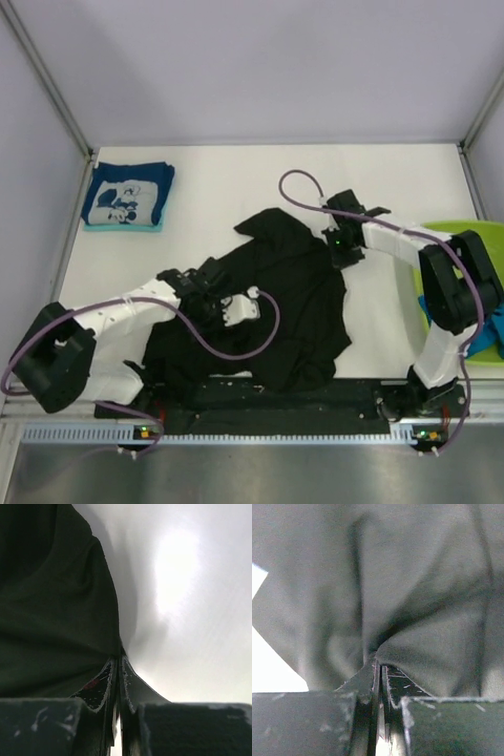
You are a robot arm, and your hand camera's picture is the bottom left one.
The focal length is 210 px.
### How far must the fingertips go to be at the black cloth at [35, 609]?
6.5 cm in a straight line.

